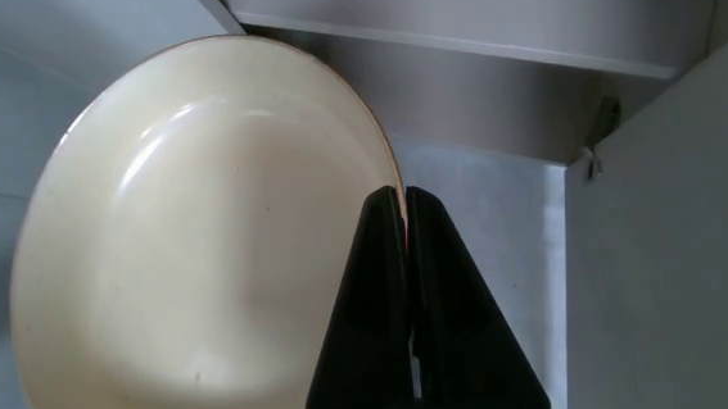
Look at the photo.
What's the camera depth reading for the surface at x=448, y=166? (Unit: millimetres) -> 734 mm
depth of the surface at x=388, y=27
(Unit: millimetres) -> 356 mm
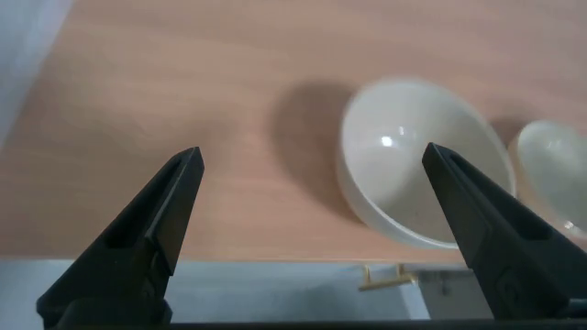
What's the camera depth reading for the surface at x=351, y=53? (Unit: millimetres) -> 364 mm
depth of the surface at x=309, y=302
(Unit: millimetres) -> 933 mm
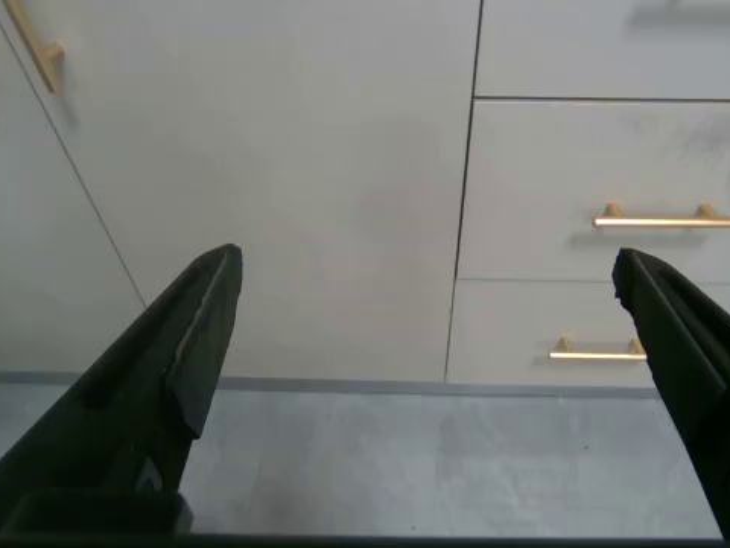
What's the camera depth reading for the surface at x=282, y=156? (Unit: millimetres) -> 516 mm
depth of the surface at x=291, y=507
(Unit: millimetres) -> 687 mm
